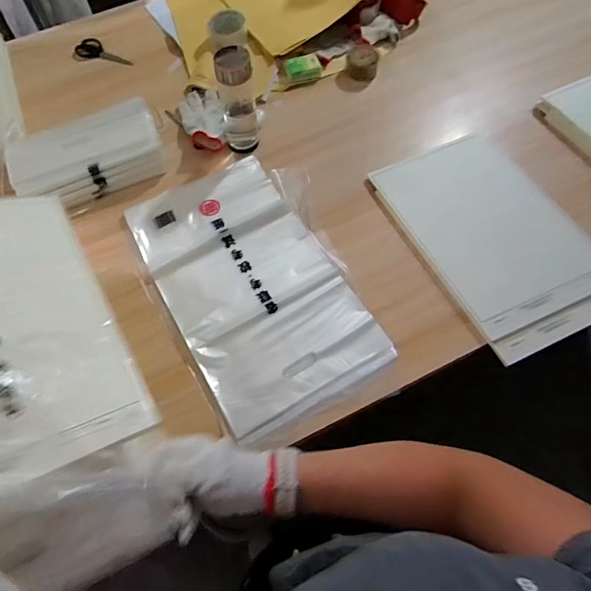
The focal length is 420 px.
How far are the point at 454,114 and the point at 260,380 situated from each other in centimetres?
76.1

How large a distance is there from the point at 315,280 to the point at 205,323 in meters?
0.194

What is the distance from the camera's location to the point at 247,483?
16.05 inches

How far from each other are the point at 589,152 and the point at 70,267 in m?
0.916

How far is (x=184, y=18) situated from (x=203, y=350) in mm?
878

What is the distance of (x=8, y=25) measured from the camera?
1.834 meters

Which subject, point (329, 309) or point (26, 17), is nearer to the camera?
point (329, 309)

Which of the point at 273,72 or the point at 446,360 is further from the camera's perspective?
the point at 273,72

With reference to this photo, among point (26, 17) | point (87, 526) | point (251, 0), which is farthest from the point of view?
point (26, 17)

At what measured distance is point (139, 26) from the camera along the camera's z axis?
1037 millimetres

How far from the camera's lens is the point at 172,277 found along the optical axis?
717mm

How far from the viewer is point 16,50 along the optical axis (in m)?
0.998

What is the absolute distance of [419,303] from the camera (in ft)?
2.408

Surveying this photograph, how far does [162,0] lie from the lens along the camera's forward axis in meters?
1.089

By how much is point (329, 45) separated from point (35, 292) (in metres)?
0.849

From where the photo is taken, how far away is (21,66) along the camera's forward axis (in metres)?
0.967

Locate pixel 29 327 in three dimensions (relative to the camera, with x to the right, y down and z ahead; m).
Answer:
(-0.299, 0.036, 0.452)

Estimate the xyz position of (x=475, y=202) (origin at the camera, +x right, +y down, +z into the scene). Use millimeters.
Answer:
(332, -174, 813)

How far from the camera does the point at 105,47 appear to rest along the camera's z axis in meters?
1.003

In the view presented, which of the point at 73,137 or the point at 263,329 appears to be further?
the point at 73,137

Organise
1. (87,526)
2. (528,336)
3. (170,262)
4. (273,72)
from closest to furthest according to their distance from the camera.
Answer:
(87,526) < (528,336) < (170,262) < (273,72)

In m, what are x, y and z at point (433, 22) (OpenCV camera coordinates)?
(0.338, -0.678, 1.068)

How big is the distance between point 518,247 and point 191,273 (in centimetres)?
58.1
